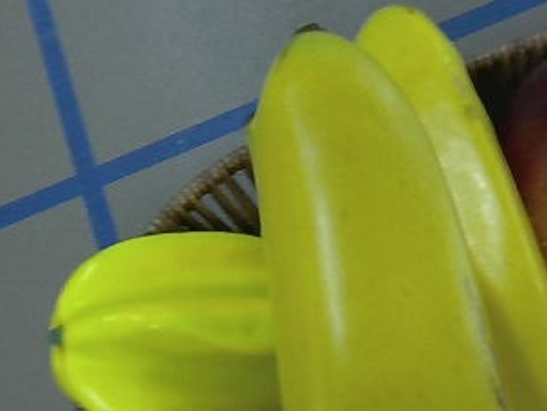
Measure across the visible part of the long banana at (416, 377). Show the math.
True span ≈ 3.6 cm
Edges: (281, 393), (493, 369)
Span in pixels = √((493 - 281)² + (393 - 369)²) = 213 px
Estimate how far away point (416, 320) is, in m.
0.134
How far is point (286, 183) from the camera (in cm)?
14.5
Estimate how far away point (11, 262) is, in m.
0.364
